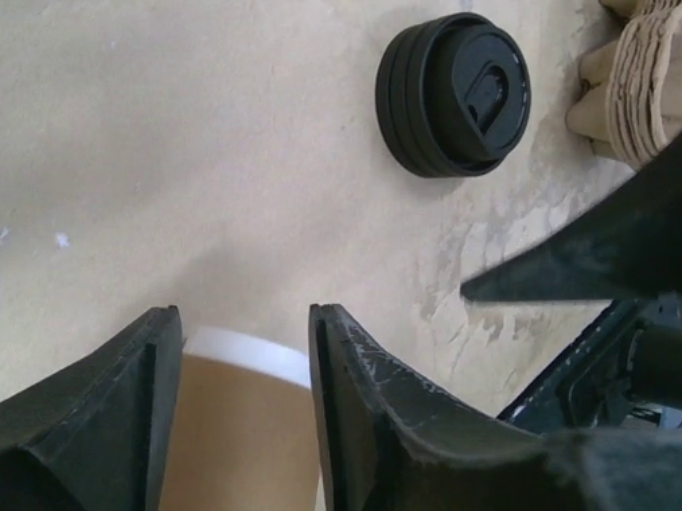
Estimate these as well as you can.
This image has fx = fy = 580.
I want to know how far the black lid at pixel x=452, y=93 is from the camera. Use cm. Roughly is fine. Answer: It's about 29cm away.
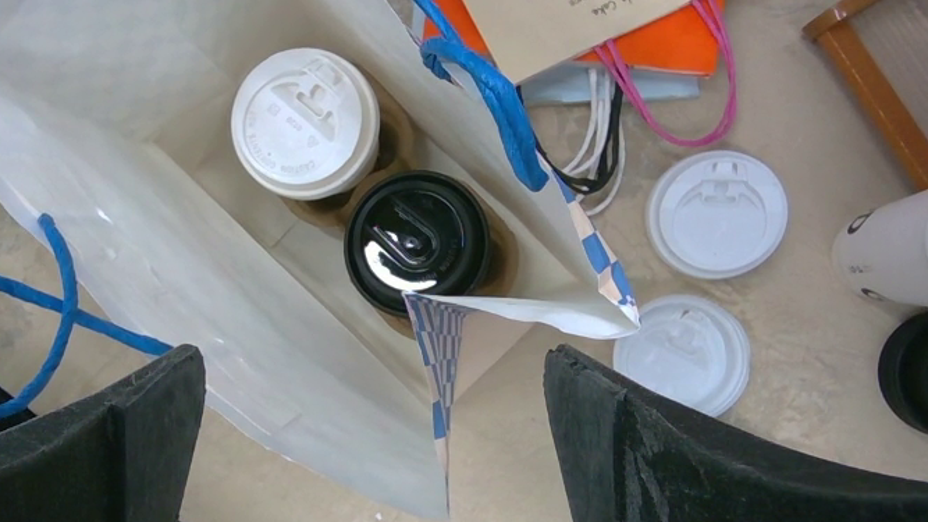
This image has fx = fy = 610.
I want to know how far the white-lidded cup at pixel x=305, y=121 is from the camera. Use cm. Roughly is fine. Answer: It's about 35cm away.
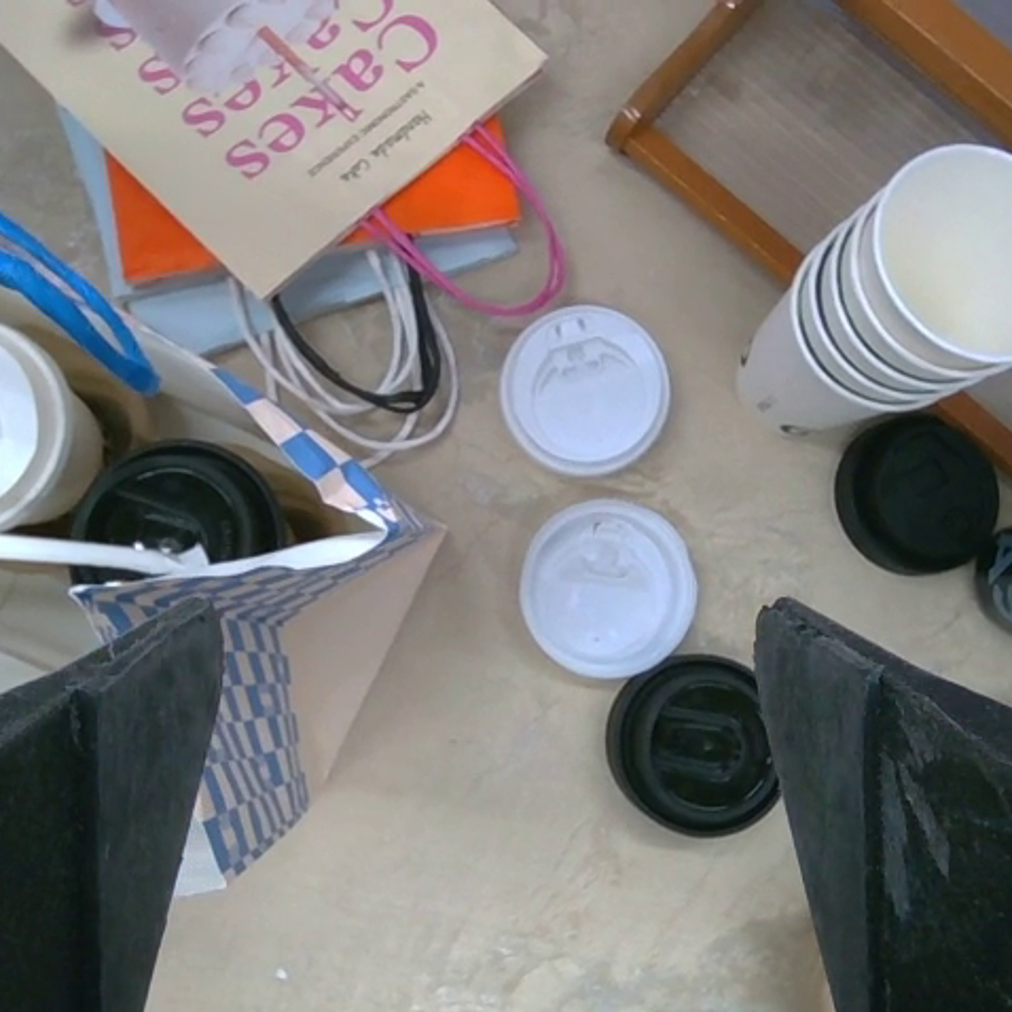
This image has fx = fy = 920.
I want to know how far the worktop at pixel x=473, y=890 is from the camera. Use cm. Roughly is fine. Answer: It's about 46cm away.
